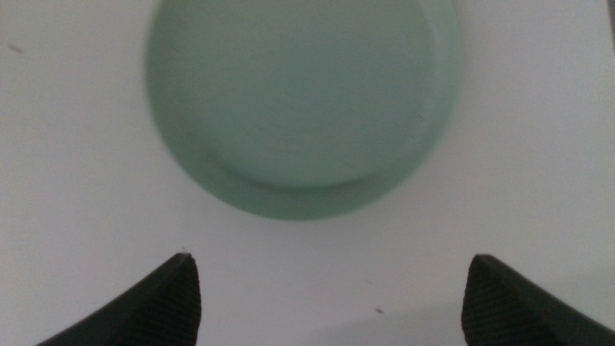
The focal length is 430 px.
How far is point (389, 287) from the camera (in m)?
0.27
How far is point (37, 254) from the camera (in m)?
0.27
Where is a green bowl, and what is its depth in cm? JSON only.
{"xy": [302, 87], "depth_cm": 26.9}
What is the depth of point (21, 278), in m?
0.27
